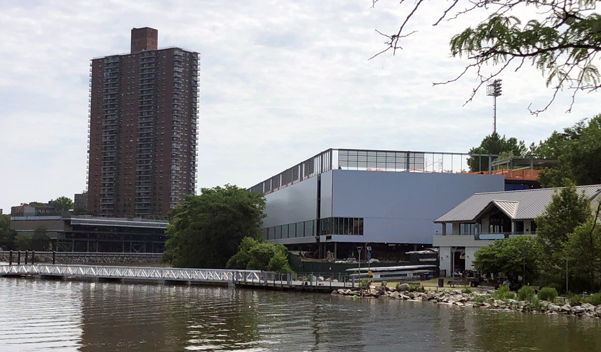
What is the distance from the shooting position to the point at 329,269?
2721 inches

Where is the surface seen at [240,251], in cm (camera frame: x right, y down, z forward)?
(-673, 850, 7656)

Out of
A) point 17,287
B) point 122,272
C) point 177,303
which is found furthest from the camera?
point 122,272

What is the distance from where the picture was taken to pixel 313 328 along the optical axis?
32156 millimetres

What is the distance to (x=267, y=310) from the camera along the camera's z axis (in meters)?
40.9

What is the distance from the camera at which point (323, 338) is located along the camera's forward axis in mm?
28688

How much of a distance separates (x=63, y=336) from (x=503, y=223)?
156 feet

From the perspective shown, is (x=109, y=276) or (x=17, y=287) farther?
(x=109, y=276)

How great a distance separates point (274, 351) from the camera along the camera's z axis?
24703 millimetres

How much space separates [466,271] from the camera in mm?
60281

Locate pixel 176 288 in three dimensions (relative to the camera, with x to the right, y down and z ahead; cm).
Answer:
(-1142, 1044, 6325)

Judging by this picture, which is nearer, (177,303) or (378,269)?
(177,303)

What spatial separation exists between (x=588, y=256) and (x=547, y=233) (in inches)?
200

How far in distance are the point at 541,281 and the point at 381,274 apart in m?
18.1

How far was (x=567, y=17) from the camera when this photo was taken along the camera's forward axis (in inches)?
306

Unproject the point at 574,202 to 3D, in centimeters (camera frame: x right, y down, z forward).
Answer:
(1920, 183, 4800)

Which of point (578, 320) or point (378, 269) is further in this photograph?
point (378, 269)

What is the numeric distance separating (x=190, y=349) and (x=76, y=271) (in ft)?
187

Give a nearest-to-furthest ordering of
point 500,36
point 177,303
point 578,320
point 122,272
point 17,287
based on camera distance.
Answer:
1. point 500,36
2. point 578,320
3. point 177,303
4. point 17,287
5. point 122,272

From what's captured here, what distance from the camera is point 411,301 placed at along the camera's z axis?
4962 centimetres

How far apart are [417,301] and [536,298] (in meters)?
9.46

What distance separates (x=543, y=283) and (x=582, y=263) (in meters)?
4.38

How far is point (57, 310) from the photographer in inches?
1534
